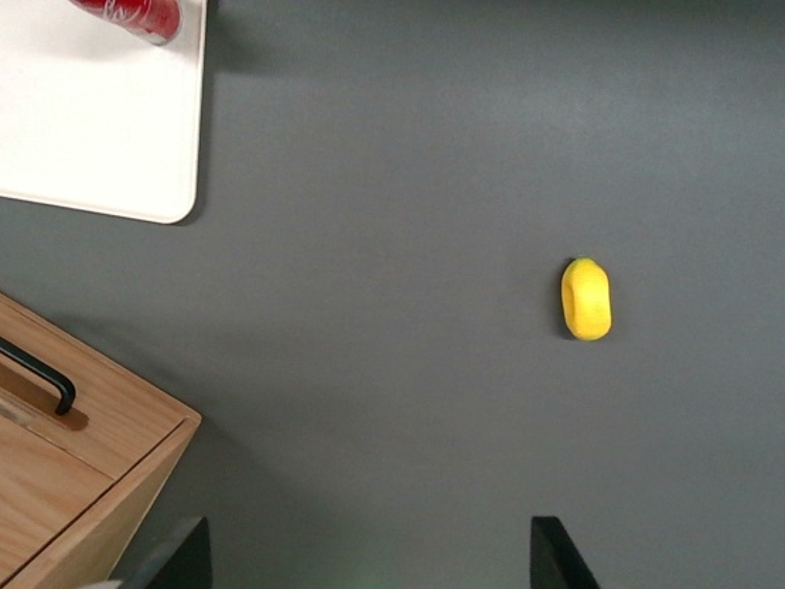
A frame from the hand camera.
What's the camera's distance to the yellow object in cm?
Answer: 53.5 cm.
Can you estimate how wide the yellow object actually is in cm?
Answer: 4.3 cm.
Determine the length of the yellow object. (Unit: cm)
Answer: 8.3 cm.
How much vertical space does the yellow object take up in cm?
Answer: 5.2 cm.
